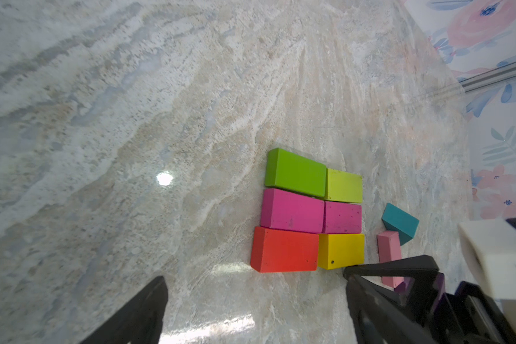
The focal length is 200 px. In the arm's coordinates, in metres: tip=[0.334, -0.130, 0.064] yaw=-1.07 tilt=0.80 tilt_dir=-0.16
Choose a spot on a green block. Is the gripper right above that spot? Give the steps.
Green block: pixel (296, 173)
Spot straight below the gripper: (218, 257)
Gap right in the picture ≈ 0.062 m
Gap up in the picture ≈ 0.059 m
Picture right, in the arm's axes = (cos(yaw), sin(yaw)) = (cos(-1.07), sin(-1.07)) = (0.480, -0.877)
Picture up, in the arm's axes = (-sin(yaw), cos(yaw)) = (0.877, 0.480)
Move = gap right · picture right + gap up · picture up = 0.062 · (0.480, -0.877) + 0.059 · (0.877, 0.480) = (0.082, -0.026) m
New position = tip + move = (0.334, -0.130) + (0.082, -0.026) = (0.416, -0.156) m
Distance to move = √(0.082² + (-0.026)²) = 0.086 m
Lined up (within 0.02 m)? 0.086 ≥ 0.02, so no
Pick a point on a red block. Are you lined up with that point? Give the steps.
Red block: pixel (284, 250)
Spot straight below the gripper: (218, 257)
Gap right in the picture ≈ 0.049 m
Gap up in the picture ≈ 0.002 m
Picture right, in the arm's axes = (cos(yaw), sin(yaw)) = (cos(-1.07), sin(-1.07)) = (0.480, -0.877)
Picture up, in the arm's axes = (-sin(yaw), cos(yaw)) = (0.877, 0.480)
Move = gap right · picture right + gap up · picture up = 0.049 · (0.480, -0.877) + 0.002 · (0.877, 0.480) = (0.025, -0.042) m
New position = tip + move = (0.334, -0.130) + (0.025, -0.042) = (0.359, -0.172) m
Distance to move = √(0.025² + (-0.042)²) = 0.049 m
Lined up (within 0.02 m)? 0.049 ≥ 0.02, so no
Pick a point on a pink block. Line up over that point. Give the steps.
Pink block: pixel (294, 212)
Spot straight below the gripper: (218, 257)
Gap right in the picture ≈ 0.059 m
Gap up in the picture ≈ 0.029 m
Picture right, in the arm's axes = (cos(yaw), sin(yaw)) = (cos(-1.07), sin(-1.07)) = (0.480, -0.877)
Picture up, in the arm's axes = (-sin(yaw), cos(yaw)) = (0.877, 0.480)
Move = gap right · picture right + gap up · picture up = 0.059 · (0.480, -0.877) + 0.029 · (0.877, 0.480) = (0.054, -0.038) m
New position = tip + move = (0.334, -0.130) + (0.054, -0.038) = (0.388, -0.168) m
Distance to move = √(0.054² + (-0.038)²) = 0.066 m
Lined up to begin with (within 0.02 m)? 0.066 ≥ 0.02, so no
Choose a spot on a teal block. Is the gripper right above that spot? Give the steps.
Teal block: pixel (399, 221)
Spot straight below the gripper: (218, 257)
Gap right in the picture ≈ 0.251 m
Gap up in the picture ≈ 0.012 m
Picture right, in the arm's axes = (cos(yaw), sin(yaw)) = (cos(-1.07), sin(-1.07)) = (0.480, -0.877)
Picture up, in the arm's axes = (-sin(yaw), cos(yaw)) = (0.877, 0.480)
Move = gap right · picture right + gap up · picture up = 0.251 · (0.480, -0.877) + 0.012 · (0.877, 0.480) = (0.131, -0.214) m
New position = tip + move = (0.334, -0.130) + (0.131, -0.214) = (0.465, -0.344) m
Distance to move = √(0.131² + (-0.214)²) = 0.251 m
Lined up (within 0.02 m)? 0.251 ≥ 0.02, so no
